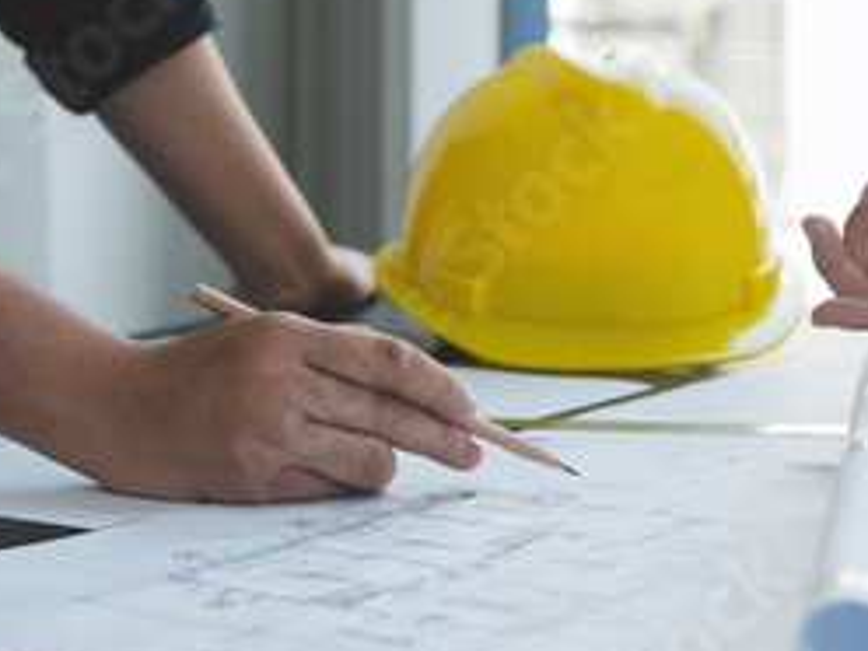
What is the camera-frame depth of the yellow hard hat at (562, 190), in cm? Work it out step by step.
Opposite edges: (373, 275), (798, 275)
Real size across the view ~ 32.8 cm
Size in the image = 798 - 373 = 425 px
Focal length ~ 1740 px
Distance = focal length * real size / size in the image = 1740 * 32.8 / 425 = 134.3 cm
